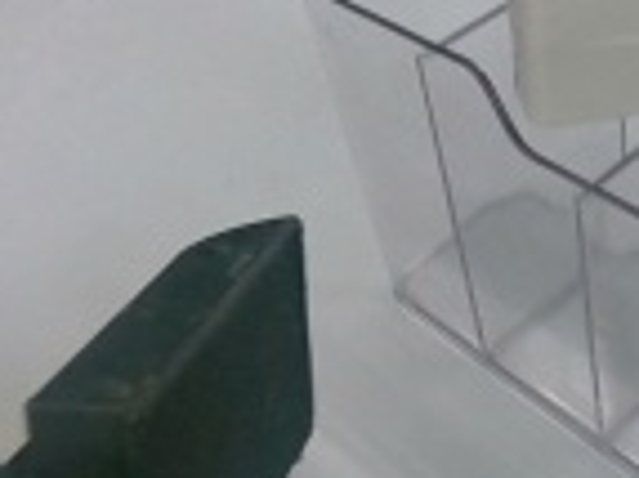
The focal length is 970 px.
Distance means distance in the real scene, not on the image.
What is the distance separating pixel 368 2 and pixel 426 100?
43 mm

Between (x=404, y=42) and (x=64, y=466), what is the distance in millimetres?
137

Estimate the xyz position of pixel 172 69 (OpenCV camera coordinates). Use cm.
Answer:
(-5.5, -6.7, 40.7)

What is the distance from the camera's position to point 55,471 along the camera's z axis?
0.232 ft

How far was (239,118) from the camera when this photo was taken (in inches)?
14.57

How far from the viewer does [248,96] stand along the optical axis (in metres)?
0.38

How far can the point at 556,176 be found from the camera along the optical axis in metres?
0.17

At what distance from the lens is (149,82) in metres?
0.40

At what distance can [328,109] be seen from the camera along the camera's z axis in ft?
1.19

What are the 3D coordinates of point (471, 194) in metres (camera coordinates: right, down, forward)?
(0.032, -0.009, 0.205)

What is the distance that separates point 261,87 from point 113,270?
99 millimetres

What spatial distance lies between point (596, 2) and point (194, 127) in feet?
0.84

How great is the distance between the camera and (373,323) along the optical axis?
0.28 meters

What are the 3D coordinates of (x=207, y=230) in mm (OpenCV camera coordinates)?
(-33, -3, 328)

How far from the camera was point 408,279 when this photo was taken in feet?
0.88

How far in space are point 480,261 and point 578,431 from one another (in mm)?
50

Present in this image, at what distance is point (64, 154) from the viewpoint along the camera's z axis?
37.9 cm
